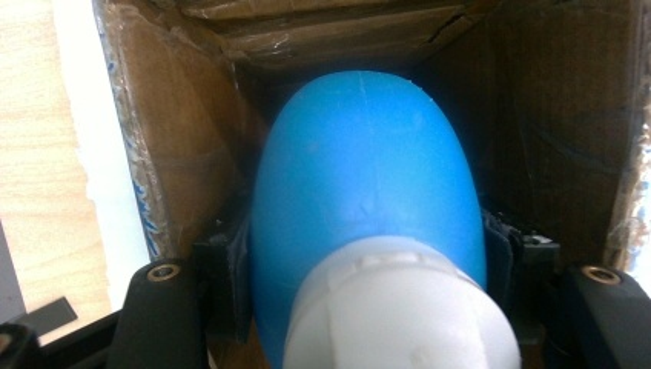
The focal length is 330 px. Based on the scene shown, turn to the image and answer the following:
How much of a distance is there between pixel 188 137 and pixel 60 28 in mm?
228

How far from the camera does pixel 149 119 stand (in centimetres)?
7.0

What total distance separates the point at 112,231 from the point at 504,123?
26.4cm

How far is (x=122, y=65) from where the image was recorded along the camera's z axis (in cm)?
6.5

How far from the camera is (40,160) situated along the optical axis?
24.7cm

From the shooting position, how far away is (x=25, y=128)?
0.244 meters

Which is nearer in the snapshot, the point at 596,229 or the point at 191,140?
the point at 596,229

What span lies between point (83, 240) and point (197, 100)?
23.2cm

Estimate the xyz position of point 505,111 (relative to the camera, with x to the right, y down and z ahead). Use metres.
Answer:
(0.058, -0.024, 0.106)

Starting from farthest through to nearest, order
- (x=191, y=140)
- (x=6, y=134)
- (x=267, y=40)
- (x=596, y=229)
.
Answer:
(x=6, y=134), (x=267, y=40), (x=191, y=140), (x=596, y=229)

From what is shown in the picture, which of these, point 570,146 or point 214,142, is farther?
point 214,142

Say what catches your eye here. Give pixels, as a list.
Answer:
- blue bottle (369, 208)

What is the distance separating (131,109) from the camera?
2.57 inches

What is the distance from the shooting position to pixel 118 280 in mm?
253

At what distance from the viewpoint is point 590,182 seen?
78mm

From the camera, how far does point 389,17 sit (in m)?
0.093

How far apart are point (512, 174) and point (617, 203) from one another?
2.2 centimetres

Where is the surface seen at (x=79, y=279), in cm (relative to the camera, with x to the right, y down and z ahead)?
(-19.6, 7.5, 26.2)
